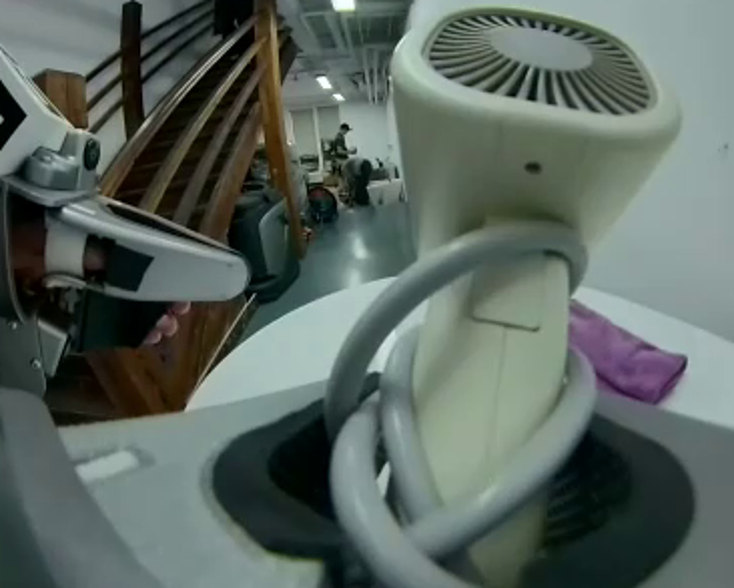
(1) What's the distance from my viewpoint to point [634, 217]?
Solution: It's about 35.5 centimeters away.
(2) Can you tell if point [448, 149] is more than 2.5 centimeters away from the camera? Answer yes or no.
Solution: Yes.
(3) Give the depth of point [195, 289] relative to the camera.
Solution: About 16.8 centimeters.
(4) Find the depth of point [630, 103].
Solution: Roughly 4.4 centimeters from the viewpoint.
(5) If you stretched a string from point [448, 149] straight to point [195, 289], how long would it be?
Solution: About 15.9 centimeters, straight-line.
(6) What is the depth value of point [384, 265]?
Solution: I'd say 254.1 centimeters.
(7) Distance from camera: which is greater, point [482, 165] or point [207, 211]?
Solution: That's point [207, 211].
